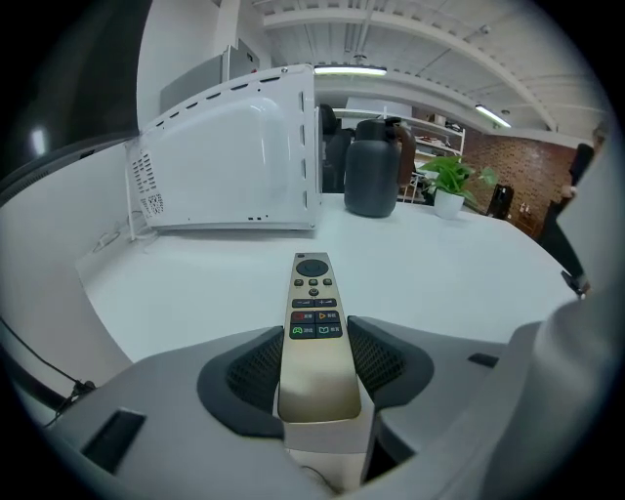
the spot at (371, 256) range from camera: 212 millimeters
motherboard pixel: no motherboard in view
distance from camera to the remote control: 130 millimeters
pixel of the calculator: no calculator in view
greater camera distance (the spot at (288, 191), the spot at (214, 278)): the spot at (288, 191)
